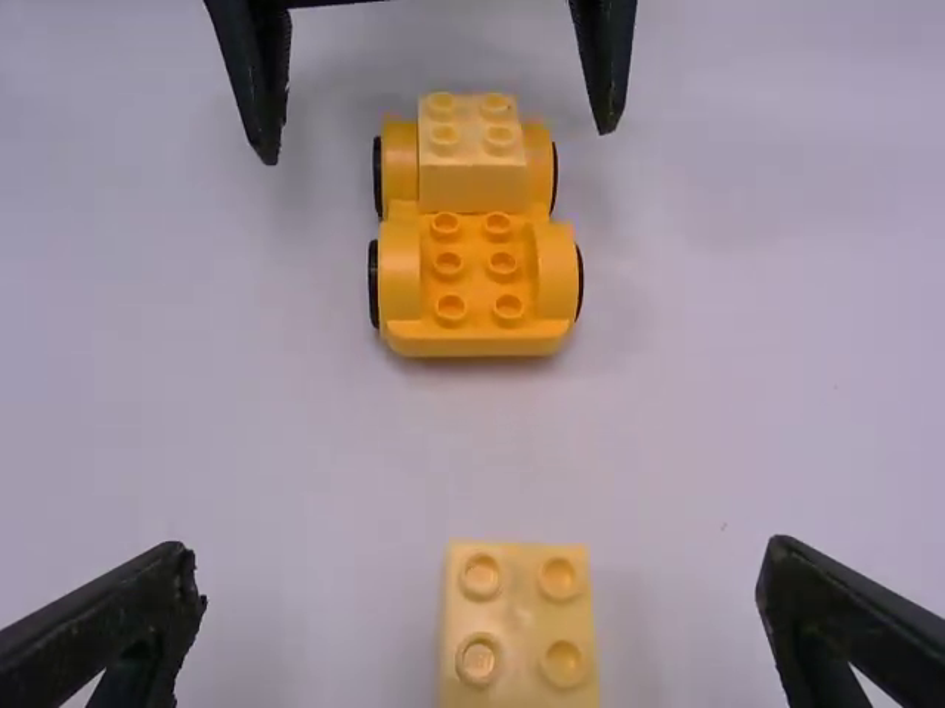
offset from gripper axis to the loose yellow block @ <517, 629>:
0.3 in to the right, 1.1 in down
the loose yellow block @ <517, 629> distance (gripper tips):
1.3 in
